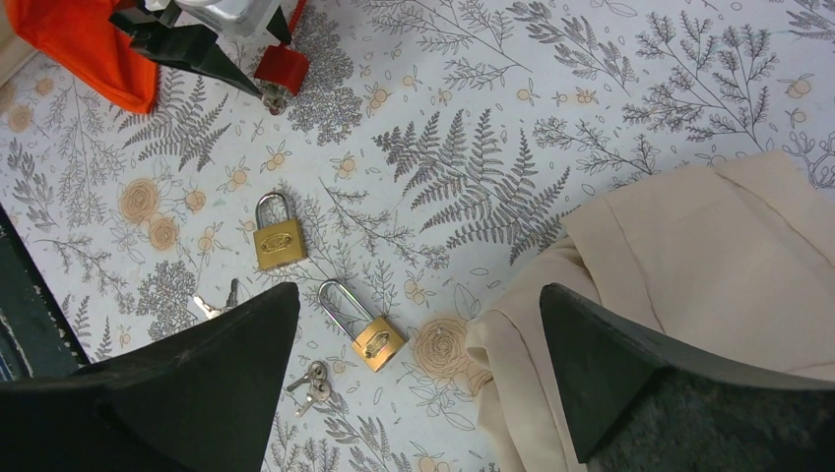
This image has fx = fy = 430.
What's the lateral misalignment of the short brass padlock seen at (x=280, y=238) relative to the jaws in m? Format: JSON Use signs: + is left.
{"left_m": 0.105}
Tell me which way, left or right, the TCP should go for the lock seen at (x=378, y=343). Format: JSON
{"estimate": "left"}
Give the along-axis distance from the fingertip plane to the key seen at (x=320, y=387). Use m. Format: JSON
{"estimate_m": 0.032}
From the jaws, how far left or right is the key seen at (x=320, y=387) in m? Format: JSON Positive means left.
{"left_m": 0.072}
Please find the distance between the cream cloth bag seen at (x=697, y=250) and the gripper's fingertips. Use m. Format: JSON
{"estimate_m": 0.165}
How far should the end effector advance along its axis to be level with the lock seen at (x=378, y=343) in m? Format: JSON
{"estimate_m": 0.050}
